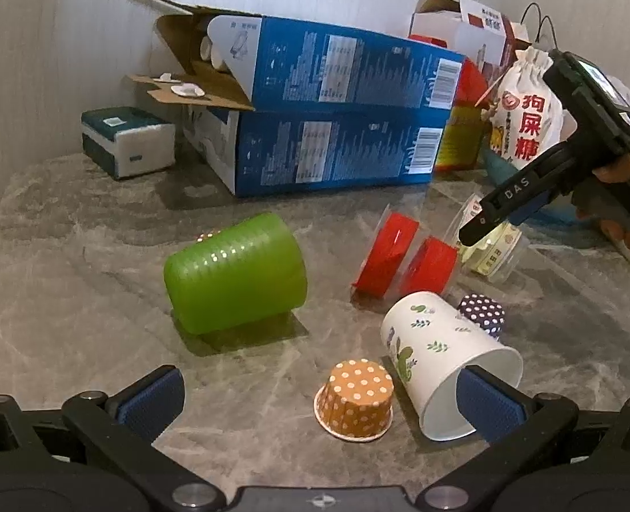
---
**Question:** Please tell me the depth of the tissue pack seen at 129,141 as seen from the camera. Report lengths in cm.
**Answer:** 46.8

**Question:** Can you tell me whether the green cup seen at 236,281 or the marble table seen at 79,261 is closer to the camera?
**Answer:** green cup

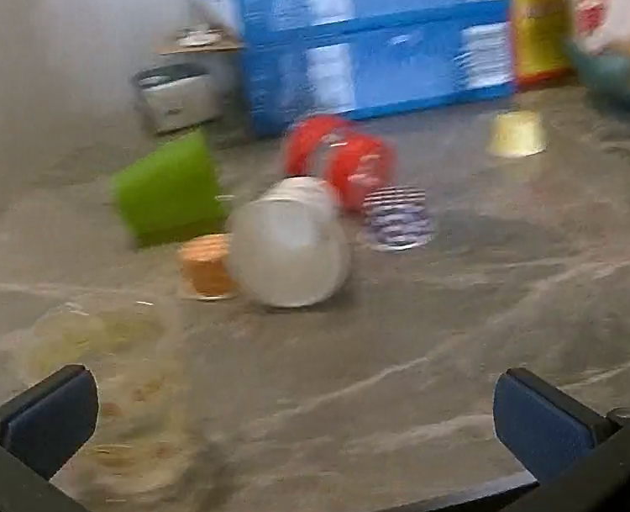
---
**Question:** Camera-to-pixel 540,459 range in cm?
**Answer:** 10.8

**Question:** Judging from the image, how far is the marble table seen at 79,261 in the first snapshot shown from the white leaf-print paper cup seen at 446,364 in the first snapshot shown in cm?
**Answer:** 30.7

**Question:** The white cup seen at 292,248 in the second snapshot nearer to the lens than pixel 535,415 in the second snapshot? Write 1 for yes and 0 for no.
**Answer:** 0

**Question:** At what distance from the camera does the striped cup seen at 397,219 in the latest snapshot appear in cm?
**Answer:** 42.3

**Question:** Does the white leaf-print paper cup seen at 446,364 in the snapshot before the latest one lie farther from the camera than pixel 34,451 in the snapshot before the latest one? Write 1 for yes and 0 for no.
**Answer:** 1

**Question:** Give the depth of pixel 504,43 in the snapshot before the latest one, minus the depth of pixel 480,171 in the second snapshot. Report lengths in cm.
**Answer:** 23.9

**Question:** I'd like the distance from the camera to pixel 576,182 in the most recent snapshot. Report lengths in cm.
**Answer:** 47.2

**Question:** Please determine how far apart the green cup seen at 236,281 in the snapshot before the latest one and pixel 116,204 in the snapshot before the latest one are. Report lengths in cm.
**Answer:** 24.7

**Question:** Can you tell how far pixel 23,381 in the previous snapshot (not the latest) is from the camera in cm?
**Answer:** 22.0

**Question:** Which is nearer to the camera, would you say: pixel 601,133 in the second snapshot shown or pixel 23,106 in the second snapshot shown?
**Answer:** pixel 601,133 in the second snapshot shown

